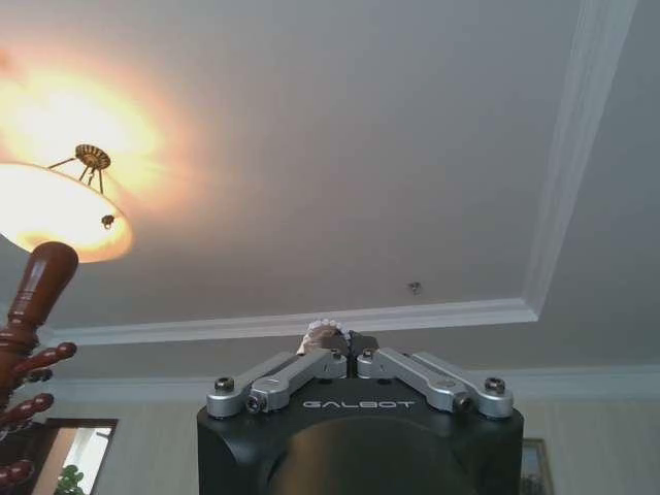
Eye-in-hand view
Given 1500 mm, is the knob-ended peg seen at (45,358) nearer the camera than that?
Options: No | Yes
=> Yes
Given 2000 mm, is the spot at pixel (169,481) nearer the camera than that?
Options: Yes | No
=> No
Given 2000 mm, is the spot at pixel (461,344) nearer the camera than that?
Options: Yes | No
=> No
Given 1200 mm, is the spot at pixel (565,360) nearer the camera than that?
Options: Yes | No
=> No
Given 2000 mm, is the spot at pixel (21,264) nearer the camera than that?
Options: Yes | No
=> No
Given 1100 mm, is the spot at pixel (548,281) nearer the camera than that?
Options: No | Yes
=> No
